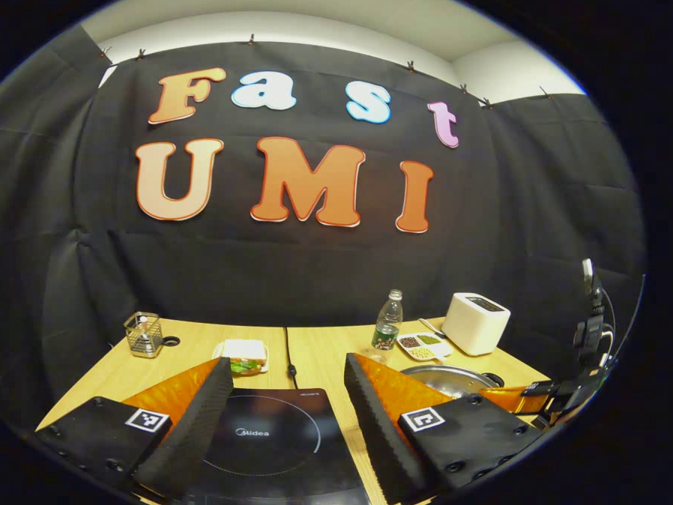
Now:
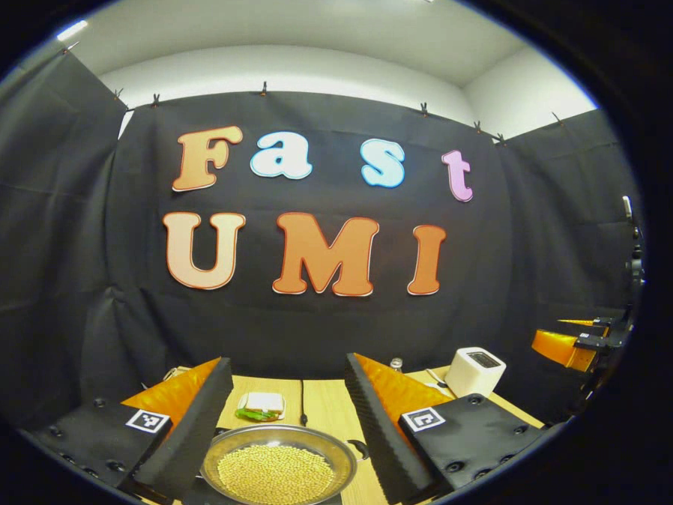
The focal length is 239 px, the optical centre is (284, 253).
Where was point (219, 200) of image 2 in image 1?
[197, 129]
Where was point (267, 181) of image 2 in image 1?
[248, 111]
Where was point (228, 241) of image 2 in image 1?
[203, 166]
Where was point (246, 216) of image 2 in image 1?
[225, 141]
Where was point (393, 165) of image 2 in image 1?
[379, 105]
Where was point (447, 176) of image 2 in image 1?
[433, 121]
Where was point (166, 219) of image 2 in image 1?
[139, 151]
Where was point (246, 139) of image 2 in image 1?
[229, 77]
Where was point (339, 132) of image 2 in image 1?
[324, 74]
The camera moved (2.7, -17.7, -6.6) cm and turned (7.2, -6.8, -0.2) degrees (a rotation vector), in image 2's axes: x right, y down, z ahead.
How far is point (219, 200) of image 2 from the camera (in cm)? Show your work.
In image 1: (197, 129)
Lens distortion: too large to triangulate
Depth ≈ 84.6 cm
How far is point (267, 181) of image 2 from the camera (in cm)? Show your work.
In image 1: (248, 111)
Lens distortion: too large to triangulate
Depth ≈ 83.7 cm
